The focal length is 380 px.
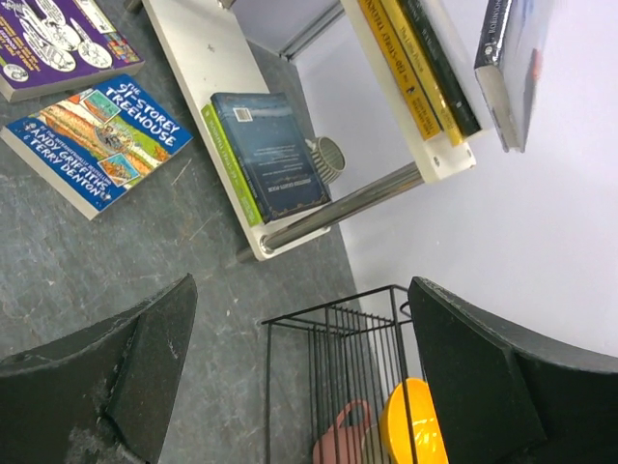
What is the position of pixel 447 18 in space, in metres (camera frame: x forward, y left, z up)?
(0.396, -0.148, 0.226)

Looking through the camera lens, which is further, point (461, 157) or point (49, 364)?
point (461, 157)

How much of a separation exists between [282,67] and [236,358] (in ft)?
2.316

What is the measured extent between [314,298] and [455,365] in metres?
0.624

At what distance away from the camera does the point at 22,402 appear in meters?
0.058

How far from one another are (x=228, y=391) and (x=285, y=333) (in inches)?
5.68

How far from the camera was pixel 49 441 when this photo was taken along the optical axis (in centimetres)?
6.5

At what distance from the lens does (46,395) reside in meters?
0.063

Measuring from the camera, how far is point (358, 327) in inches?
28.19

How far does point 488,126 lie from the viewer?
1.241ft

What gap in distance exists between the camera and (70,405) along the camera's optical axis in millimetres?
69

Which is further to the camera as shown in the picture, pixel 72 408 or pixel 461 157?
pixel 461 157

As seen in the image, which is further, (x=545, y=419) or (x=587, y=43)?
(x=587, y=43)

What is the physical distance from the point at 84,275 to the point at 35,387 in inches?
17.16

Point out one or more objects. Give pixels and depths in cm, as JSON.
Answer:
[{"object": "yellow book", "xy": [401, 58], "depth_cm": 39.5}]

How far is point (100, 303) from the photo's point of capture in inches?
17.34

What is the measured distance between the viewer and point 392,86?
0.403 metres

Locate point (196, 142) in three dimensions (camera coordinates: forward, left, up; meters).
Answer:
(0.635, 0.186, 0.152)
